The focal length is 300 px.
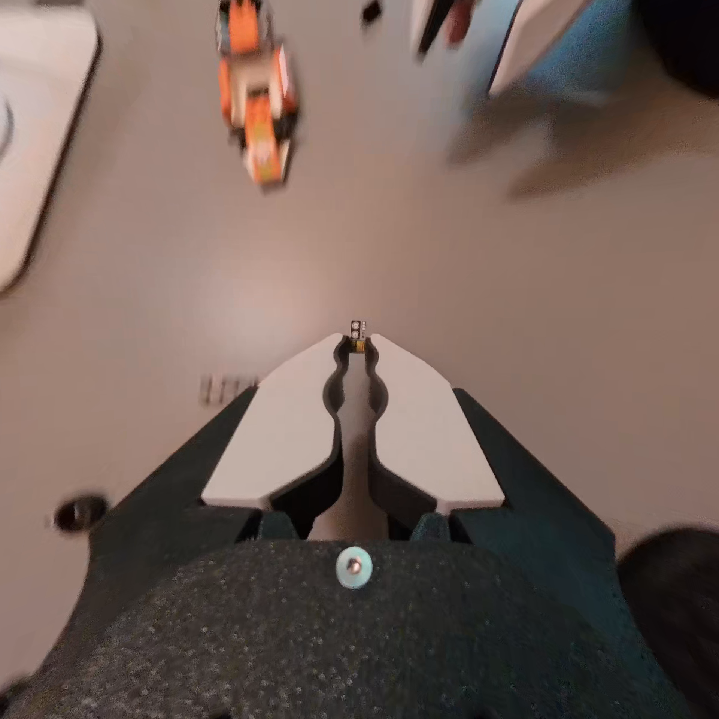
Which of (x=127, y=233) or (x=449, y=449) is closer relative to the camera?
(x=449, y=449)

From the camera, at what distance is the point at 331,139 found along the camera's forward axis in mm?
198

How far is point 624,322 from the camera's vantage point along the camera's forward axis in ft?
0.53

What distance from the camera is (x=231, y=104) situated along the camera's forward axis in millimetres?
192

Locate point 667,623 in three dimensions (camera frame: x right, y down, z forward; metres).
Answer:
(0.125, 0.107, 0.123)

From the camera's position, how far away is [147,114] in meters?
0.21

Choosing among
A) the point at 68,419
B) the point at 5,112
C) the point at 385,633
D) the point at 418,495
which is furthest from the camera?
the point at 5,112

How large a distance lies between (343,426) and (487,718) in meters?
0.13

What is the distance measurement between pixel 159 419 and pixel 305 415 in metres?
0.14

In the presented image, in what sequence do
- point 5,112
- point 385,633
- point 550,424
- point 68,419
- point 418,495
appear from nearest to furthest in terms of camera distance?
point 385,633 → point 418,495 → point 550,424 → point 68,419 → point 5,112

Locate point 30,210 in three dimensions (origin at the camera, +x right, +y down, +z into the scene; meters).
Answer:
(-0.223, -0.101, 0.205)

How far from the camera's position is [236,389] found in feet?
0.57

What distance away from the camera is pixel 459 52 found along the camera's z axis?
0.20 meters

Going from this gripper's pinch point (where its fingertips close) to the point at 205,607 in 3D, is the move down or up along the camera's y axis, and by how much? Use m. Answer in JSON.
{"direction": "down", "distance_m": 0.045}

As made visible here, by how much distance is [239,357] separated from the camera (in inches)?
7.04

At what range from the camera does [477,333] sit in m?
0.17

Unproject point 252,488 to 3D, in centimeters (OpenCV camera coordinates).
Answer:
(-2.3, 2.8, 6.5)

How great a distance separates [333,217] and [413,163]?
6.1 cm

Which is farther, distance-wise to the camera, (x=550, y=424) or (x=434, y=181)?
(x=434, y=181)

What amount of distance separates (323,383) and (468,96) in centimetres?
21.8

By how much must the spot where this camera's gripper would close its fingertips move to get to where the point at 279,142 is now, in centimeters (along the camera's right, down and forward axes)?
(-5.0, -13.0, 5.0)

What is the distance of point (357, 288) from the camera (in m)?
0.18

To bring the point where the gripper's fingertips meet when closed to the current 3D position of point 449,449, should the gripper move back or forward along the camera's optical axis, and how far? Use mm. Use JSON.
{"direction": "back", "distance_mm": 69}

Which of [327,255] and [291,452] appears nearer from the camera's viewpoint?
[291,452]

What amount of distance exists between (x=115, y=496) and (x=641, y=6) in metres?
0.43

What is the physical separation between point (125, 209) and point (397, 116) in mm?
191

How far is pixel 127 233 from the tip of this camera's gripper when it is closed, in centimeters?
17.9
